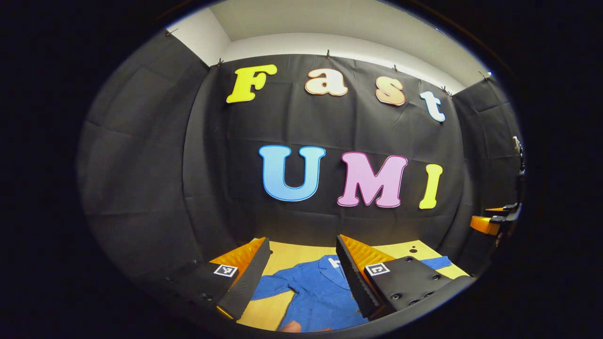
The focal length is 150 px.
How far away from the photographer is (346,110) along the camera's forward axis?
666 millimetres

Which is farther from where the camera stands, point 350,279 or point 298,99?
point 298,99

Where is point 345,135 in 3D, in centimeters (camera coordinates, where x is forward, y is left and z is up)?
(68.6, -21.4, 21.4)

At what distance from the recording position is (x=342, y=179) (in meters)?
0.72

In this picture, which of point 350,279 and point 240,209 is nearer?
point 350,279

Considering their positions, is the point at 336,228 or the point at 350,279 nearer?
the point at 350,279

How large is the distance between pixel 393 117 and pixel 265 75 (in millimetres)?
756

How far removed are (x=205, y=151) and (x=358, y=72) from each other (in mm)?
1030

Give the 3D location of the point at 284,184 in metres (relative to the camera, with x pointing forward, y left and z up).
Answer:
(0.743, 0.081, -0.059)

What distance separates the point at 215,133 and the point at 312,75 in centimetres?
65.9

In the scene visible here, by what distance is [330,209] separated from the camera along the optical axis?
75.0 cm

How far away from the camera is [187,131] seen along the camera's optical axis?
0.65 meters

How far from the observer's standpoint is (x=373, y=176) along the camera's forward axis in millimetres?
691

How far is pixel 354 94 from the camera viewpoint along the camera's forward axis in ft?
2.11

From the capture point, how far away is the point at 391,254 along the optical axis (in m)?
0.61

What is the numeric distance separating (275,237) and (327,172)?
520 mm

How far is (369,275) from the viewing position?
0.06m
